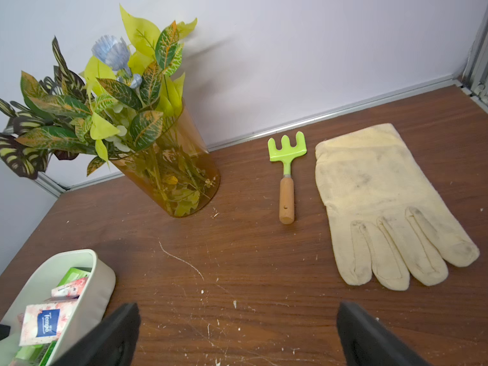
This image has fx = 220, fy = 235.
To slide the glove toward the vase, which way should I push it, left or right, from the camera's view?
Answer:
left
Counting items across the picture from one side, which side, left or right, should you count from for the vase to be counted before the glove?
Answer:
left
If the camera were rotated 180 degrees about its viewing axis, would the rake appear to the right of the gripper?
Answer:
no
